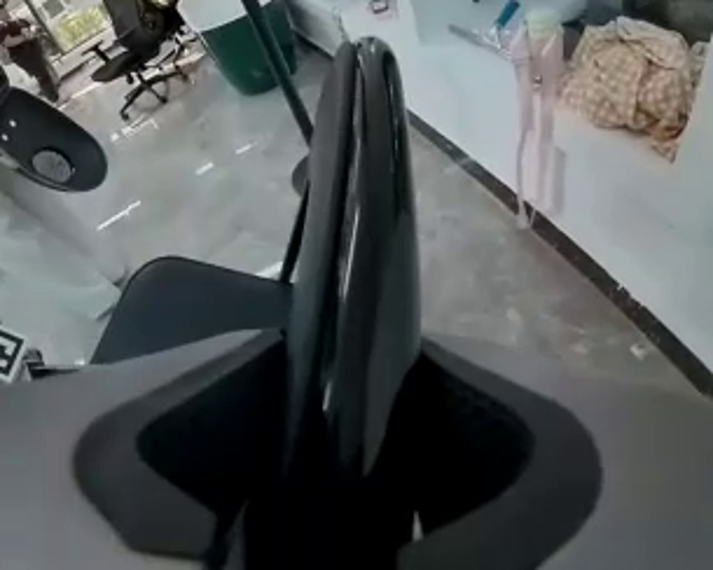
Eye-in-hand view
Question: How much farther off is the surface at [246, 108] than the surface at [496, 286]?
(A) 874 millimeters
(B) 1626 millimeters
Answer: A

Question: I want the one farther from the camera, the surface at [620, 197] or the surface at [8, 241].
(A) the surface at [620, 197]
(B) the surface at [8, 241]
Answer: B

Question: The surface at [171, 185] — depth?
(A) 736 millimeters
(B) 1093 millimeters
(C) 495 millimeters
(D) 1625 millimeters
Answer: D

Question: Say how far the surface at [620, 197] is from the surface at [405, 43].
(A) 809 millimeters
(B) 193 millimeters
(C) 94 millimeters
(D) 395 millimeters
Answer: A

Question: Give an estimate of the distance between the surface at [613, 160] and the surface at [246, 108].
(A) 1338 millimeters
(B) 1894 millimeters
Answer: B

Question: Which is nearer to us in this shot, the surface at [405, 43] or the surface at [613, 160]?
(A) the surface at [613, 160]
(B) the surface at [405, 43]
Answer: A

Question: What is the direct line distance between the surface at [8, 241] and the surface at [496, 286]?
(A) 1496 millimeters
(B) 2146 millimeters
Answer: A

